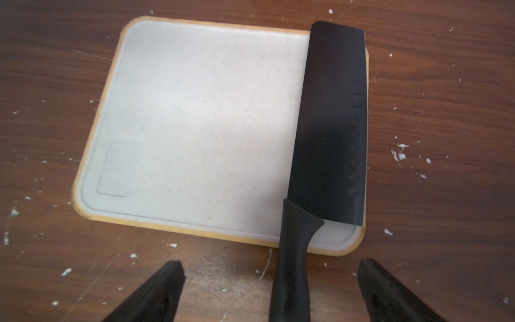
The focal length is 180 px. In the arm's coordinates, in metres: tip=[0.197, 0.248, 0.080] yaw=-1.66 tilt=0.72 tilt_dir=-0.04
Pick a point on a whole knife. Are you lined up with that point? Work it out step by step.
Whole knife: pixel (331, 125)
Spot straight below the gripper: (266, 243)
Error right in the picture: about 0.064 m
Error up in the picture: about 0.101 m
Picture right, in the arm's axes = (cos(yaw), sin(yaw)) = (cos(-1.66), sin(-1.66)) = (-0.089, -0.996)
Picture up, in the arm's axes = (-sin(yaw), cos(yaw)) = (0.996, -0.089)
Move = error right * picture right + error up * picture up = 0.064 * (-0.089, -0.996) + 0.101 * (0.996, -0.089) = (0.095, -0.073) m
Goal = tip + move = (0.197, 0.248) + (0.095, -0.073) = (0.292, 0.175) m
Length of the move = sqrt(0.095^2 + (-0.073)^2) = 0.120 m
Lined up (within 0.02 m)? 0.120 >= 0.02, so no
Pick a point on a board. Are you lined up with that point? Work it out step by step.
Board: pixel (195, 125)
Spot straight below the gripper: (266, 243)
Error right in the picture: about -0.071 m
Error up in the picture: about 0.103 m
Picture right, in the arm's axes = (cos(yaw), sin(yaw)) = (cos(-1.66), sin(-1.66)) = (-0.089, -0.996)
Picture up, in the arm's axes = (-sin(yaw), cos(yaw)) = (0.996, -0.089)
Move = error right * picture right + error up * picture up = -0.071 * (-0.089, -0.996) + 0.103 * (0.996, -0.089) = (0.109, 0.062) m
Goal = tip + move = (0.197, 0.248) + (0.109, 0.062) = (0.306, 0.310) m
Length of the move = sqrt(0.109^2 + 0.062^2) = 0.125 m
Lined up (within 0.02 m)? 0.125 >= 0.02, so no
